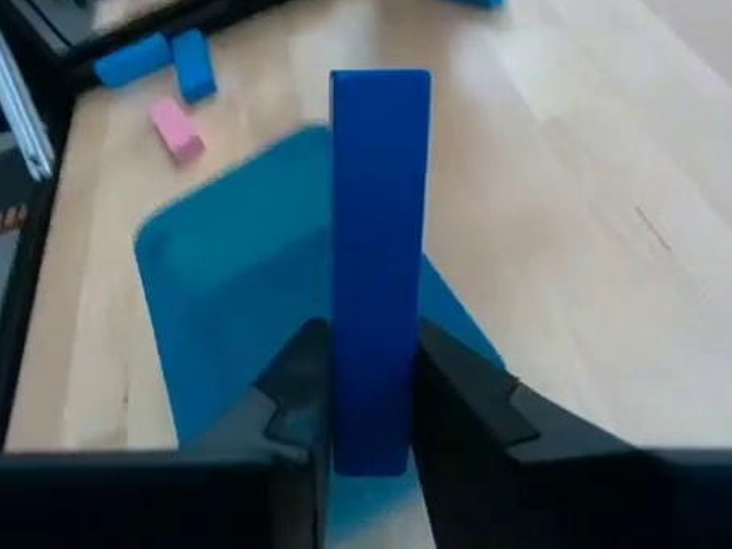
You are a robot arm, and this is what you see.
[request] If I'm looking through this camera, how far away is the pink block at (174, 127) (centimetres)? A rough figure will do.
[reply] 42
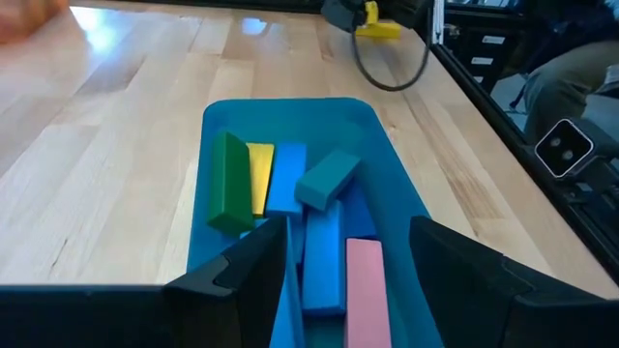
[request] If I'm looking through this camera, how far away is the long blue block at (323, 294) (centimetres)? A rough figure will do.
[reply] 18
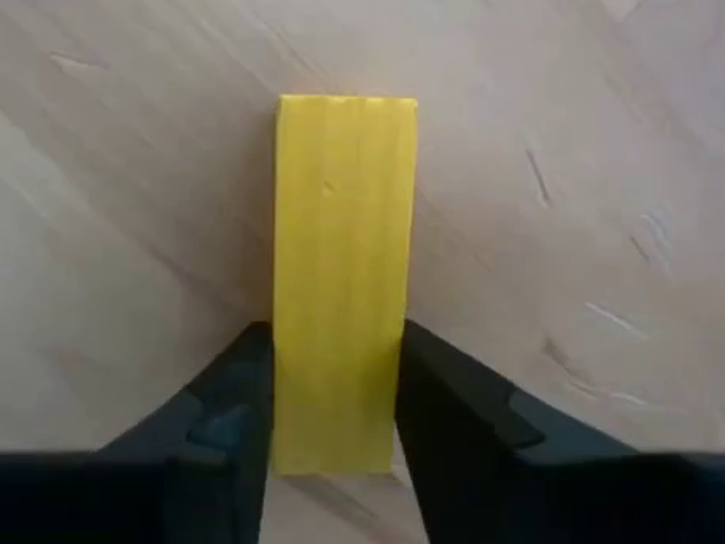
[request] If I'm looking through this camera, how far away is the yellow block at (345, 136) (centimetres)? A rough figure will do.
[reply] 8
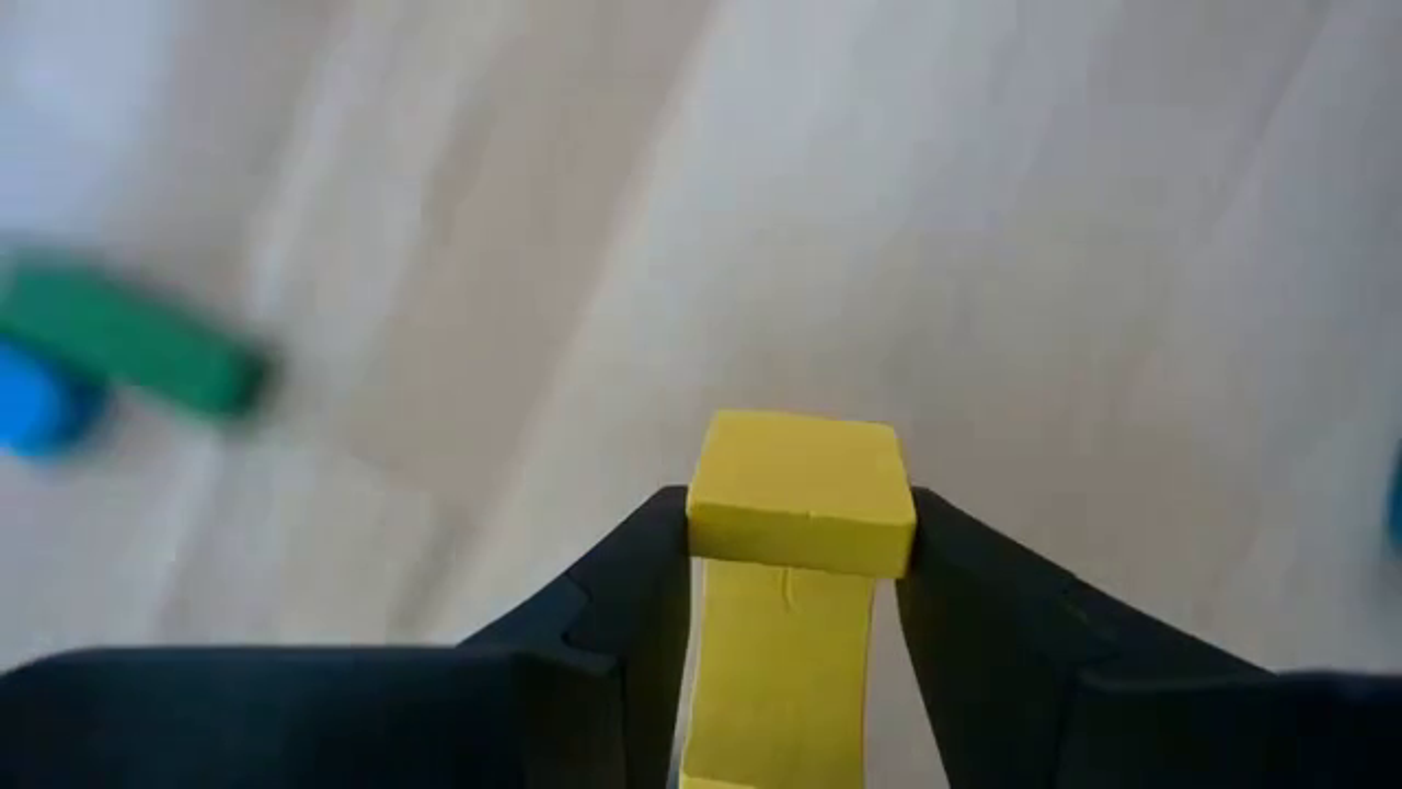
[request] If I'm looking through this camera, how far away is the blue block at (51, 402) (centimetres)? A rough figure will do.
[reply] 19
